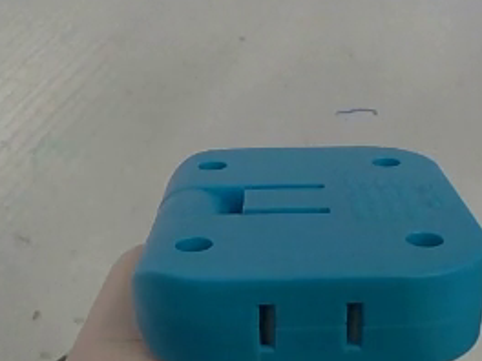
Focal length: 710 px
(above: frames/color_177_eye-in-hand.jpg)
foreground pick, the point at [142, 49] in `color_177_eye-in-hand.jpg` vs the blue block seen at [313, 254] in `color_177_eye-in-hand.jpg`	the blue block seen at [313, 254] in `color_177_eye-in-hand.jpg`
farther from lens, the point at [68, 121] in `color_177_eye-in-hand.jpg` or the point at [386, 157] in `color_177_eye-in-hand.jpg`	the point at [68, 121] in `color_177_eye-in-hand.jpg`
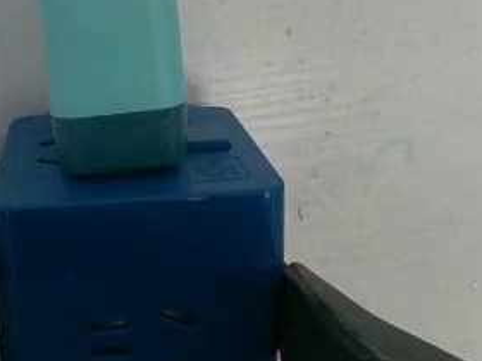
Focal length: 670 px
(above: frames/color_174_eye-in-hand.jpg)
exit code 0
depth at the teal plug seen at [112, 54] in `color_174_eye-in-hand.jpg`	125 millimeters
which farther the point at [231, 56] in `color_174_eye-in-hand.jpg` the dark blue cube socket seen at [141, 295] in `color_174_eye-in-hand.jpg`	the point at [231, 56] in `color_174_eye-in-hand.jpg`
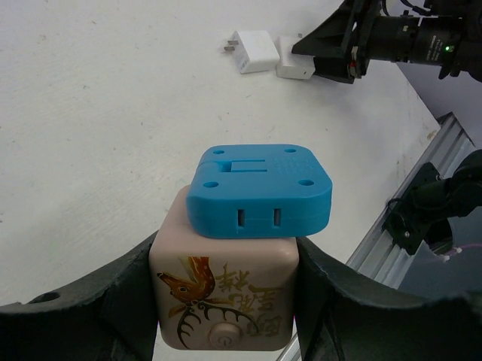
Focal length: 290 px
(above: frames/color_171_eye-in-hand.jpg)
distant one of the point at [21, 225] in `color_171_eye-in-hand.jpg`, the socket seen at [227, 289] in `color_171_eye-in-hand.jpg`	the point at [21, 225] in `color_171_eye-in-hand.jpg`
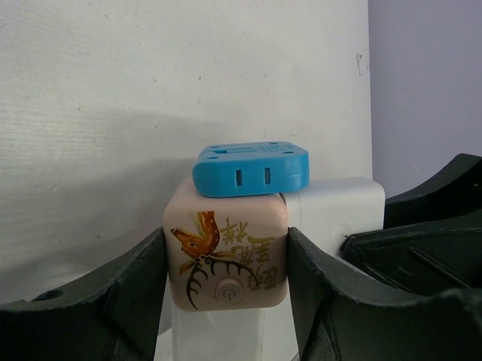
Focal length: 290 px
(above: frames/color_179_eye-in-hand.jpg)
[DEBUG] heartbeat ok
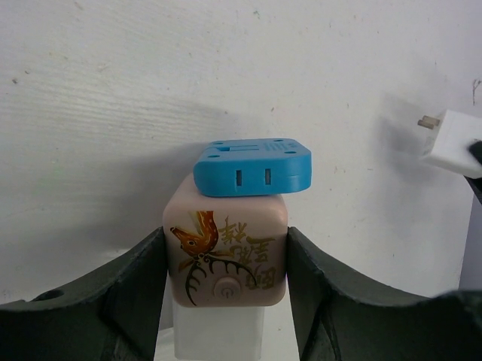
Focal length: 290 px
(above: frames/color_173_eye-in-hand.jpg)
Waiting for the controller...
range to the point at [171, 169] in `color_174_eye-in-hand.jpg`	138 millimeters
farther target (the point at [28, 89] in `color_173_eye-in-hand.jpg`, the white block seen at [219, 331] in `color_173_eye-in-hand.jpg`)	the white block seen at [219, 331] in `color_173_eye-in-hand.jpg`
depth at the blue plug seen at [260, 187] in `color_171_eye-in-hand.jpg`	107 millimeters
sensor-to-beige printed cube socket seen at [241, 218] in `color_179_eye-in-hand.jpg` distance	127 millimeters
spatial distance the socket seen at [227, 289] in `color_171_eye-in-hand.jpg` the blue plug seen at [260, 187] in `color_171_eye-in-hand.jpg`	41 millimeters
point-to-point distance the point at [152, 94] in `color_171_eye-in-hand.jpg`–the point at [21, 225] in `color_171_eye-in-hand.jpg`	195 millimeters
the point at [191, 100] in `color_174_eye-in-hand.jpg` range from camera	189 millimeters
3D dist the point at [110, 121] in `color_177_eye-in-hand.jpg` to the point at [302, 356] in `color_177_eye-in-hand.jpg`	215 millimeters
